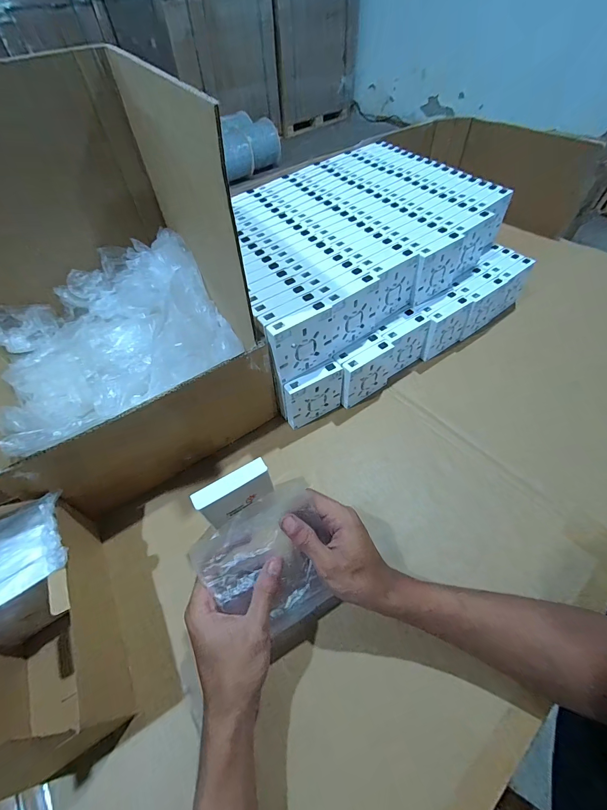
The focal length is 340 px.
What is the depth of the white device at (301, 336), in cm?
43.4
